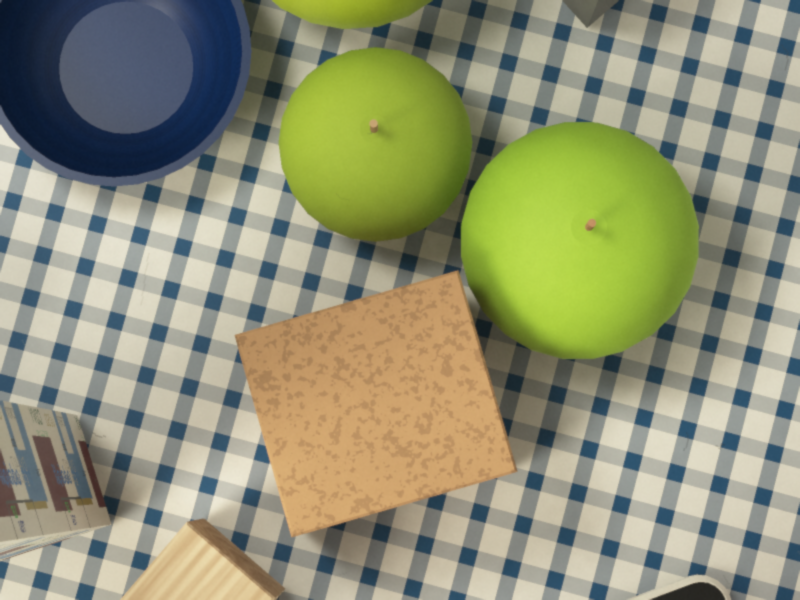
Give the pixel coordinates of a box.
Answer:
(375, 403)

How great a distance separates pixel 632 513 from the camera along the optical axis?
671 mm

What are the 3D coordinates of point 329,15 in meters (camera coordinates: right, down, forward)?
(-0.023, -0.091, 0.639)

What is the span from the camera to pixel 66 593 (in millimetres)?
669

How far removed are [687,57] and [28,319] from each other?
0.242m

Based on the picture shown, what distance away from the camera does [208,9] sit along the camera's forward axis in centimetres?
67.2

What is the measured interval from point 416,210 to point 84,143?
0.120 metres

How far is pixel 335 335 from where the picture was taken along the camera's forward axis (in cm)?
60.9

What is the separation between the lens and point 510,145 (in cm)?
63.7

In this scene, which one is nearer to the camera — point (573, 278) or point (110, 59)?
point (573, 278)

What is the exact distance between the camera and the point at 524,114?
683mm

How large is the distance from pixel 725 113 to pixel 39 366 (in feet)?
0.818

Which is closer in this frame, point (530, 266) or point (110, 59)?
point (530, 266)

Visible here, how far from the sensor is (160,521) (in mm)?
671

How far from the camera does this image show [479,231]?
2.050ft

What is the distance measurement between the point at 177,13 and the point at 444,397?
0.172 m

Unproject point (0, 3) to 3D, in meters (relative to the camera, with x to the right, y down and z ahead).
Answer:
(-0.132, -0.098, 0.657)
